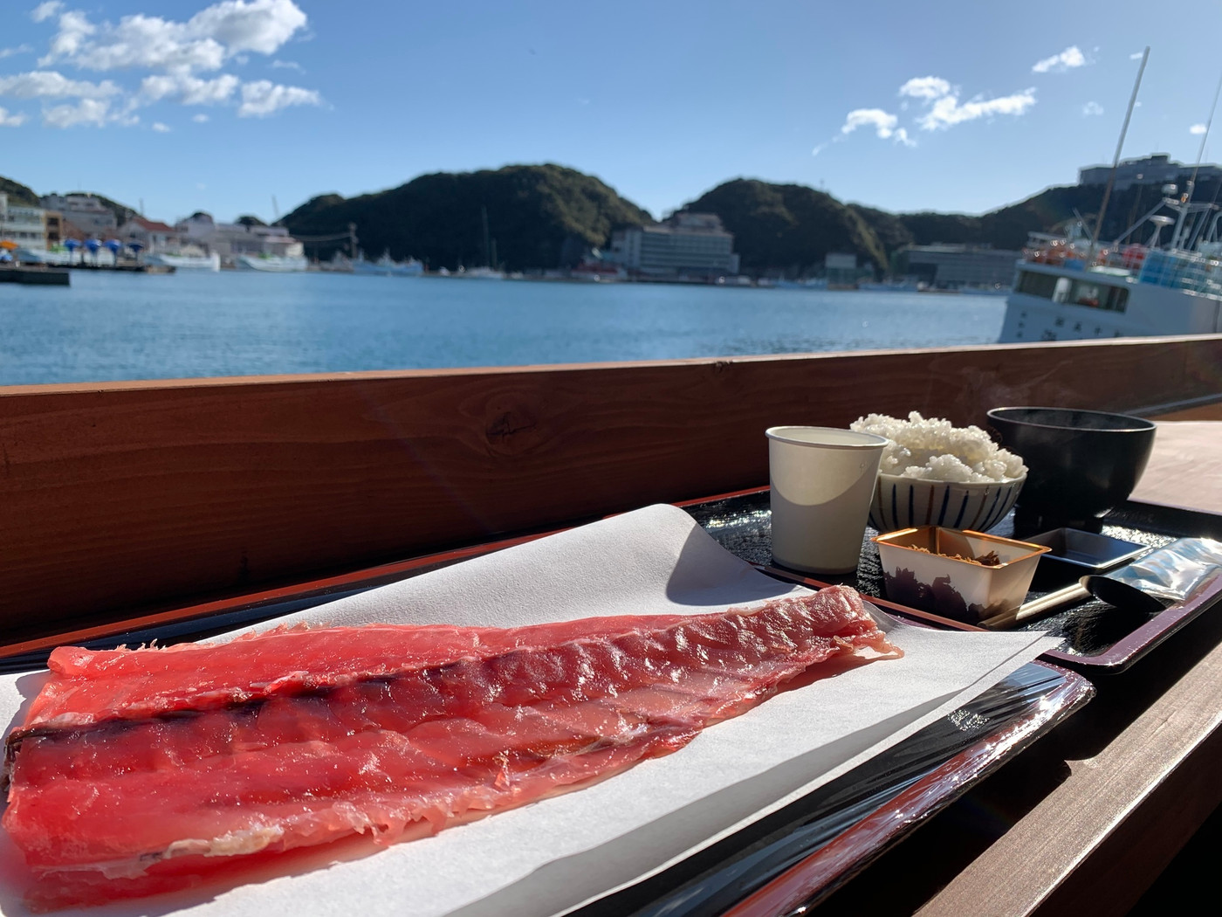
Judging by eye, the striped ceramic bowl @ (x=940, y=503) is 57.9 centimetres from the camera.
Seen from the camera, the white paper cup lies at a depth of 53.4 centimetres.
The vector from the white paper cup @ (x=821, y=495) to point (x=313, y=709) has a length of 29.7 centimetres.
Taking depth into account, the striped ceramic bowl @ (x=940, y=503) and point (x=478, y=687) are 32.4 centimetres apart.
